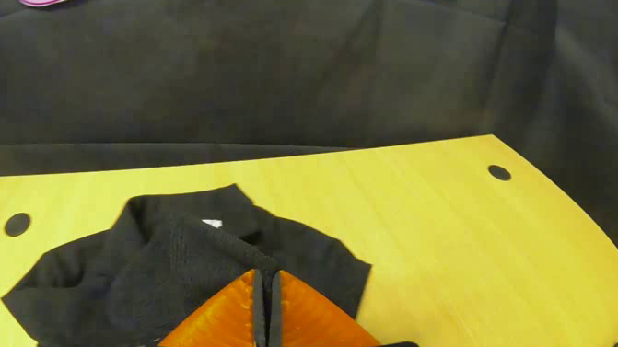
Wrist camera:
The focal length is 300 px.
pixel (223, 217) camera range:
32.2cm.
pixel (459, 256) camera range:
28.9cm.
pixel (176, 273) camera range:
23.7cm.
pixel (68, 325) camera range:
16.0cm.
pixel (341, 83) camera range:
50.0cm.
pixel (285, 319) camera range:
10.0cm.
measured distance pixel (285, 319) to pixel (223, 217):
24.0cm.
